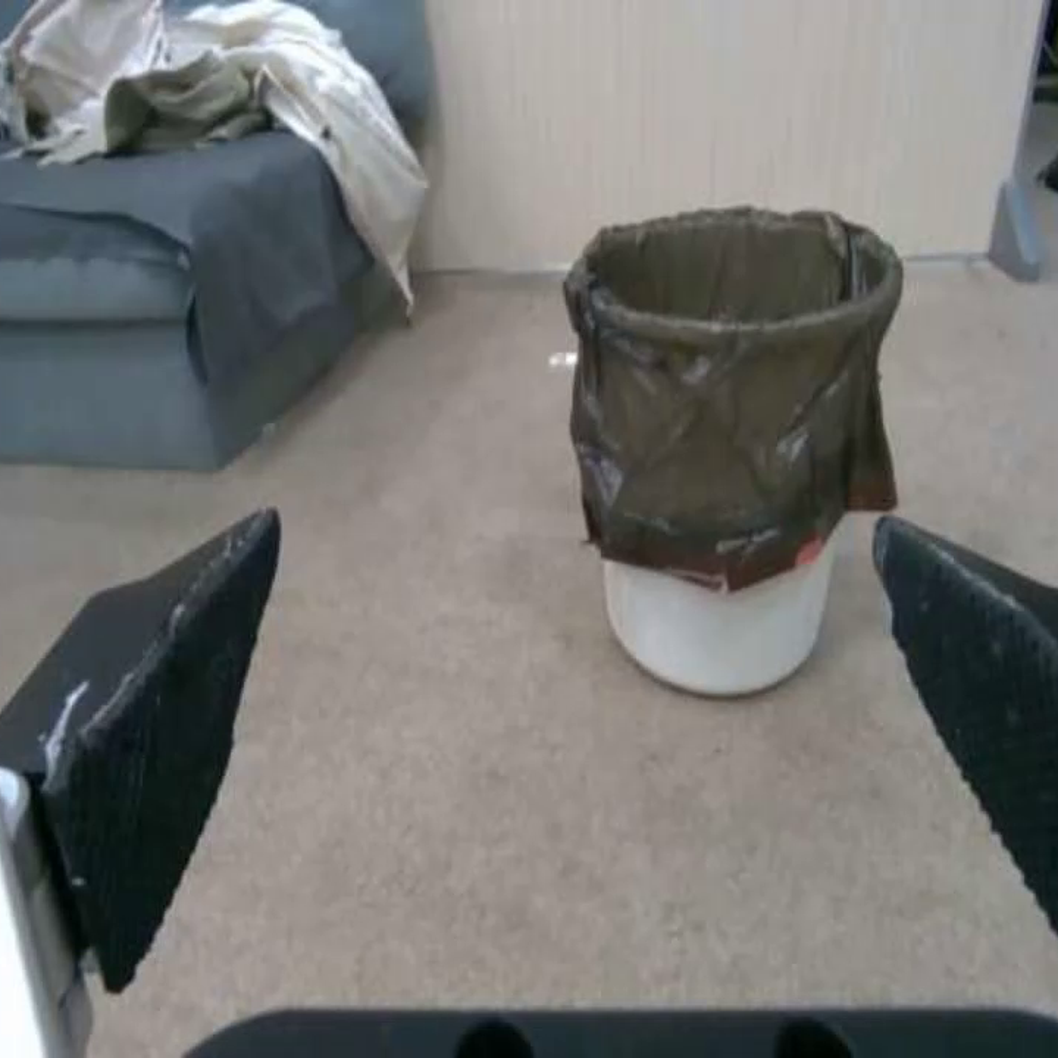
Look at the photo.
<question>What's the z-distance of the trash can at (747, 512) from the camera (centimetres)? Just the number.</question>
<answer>51.3</answer>
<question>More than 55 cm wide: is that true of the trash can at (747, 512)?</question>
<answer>no</answer>
